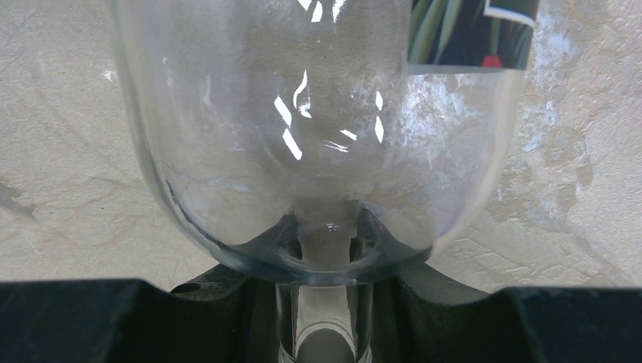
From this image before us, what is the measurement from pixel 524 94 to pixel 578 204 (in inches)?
2.39

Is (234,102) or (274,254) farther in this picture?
(234,102)

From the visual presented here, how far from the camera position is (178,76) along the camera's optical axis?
5.12 inches

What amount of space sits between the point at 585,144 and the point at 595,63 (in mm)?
33

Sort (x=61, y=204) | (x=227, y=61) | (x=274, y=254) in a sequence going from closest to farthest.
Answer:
(x=274, y=254) < (x=227, y=61) < (x=61, y=204)

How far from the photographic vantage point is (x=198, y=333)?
0.05 m

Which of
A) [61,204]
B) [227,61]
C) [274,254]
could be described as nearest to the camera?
[274,254]

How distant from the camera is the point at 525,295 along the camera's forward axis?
3.4cm

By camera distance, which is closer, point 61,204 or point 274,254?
point 274,254

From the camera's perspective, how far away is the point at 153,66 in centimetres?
12.8

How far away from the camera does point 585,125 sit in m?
0.14

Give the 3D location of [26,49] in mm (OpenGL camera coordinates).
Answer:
(-116, 53, -125)

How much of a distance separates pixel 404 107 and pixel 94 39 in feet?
0.40

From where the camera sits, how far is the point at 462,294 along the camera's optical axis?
69 mm

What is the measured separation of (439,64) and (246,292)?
10.8cm

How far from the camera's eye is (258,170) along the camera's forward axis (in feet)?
0.46

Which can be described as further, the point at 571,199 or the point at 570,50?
the point at 571,199

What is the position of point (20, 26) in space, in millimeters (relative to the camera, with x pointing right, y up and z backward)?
(-115, 60, -122)

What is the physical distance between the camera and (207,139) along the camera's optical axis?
5.38 inches

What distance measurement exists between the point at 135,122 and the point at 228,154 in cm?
4.0

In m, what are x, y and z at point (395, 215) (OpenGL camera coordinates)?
(0.030, -0.013, -0.145)

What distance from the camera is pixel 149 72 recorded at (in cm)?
12.9

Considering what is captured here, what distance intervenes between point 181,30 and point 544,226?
0.18m
